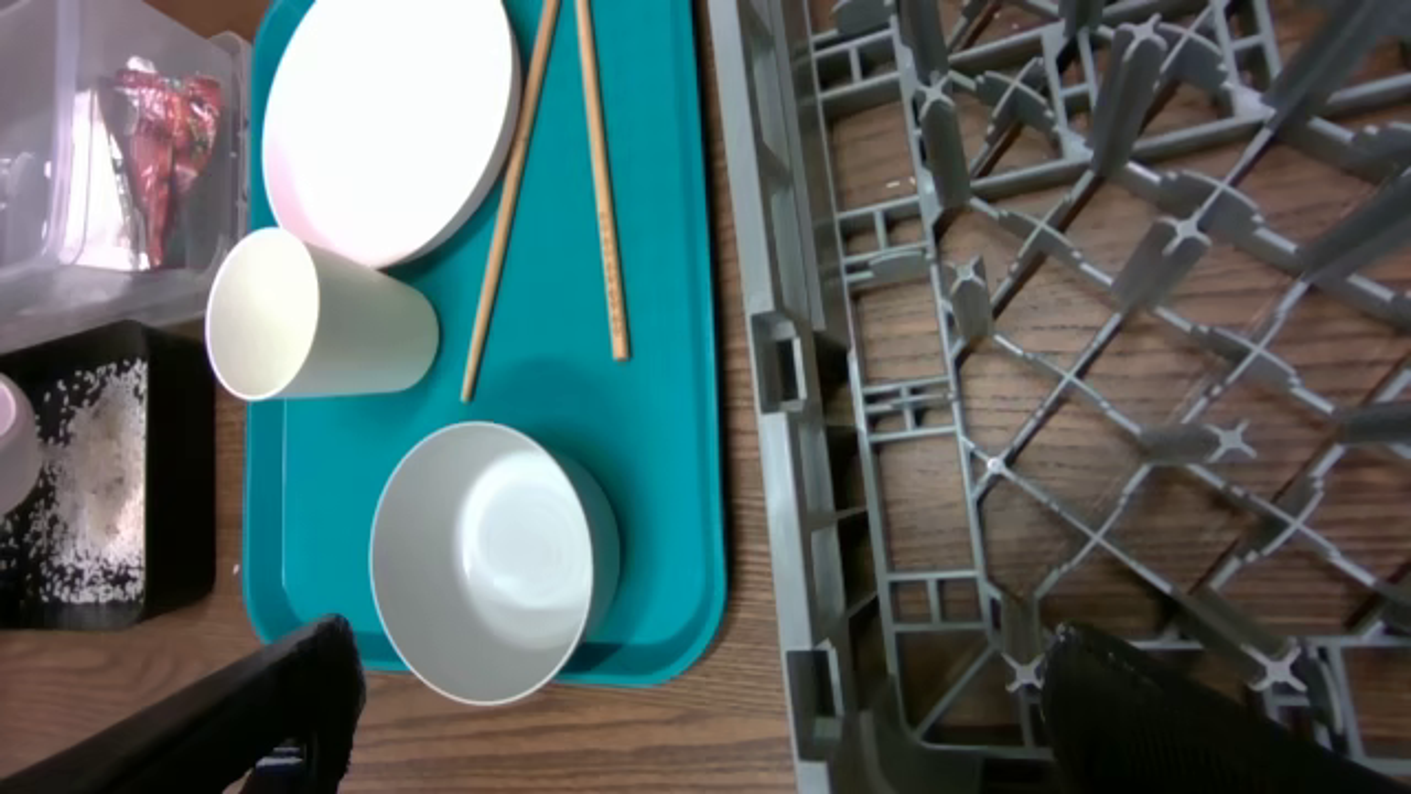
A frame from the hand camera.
Before the grasp: does the white cup located at (320, 329) fit within a 4 cm grip aperture? nope
Tell me the distance from the camera to the white cup located at (320, 329). Report lengths in centimetres. Maybe 30.4 cm.
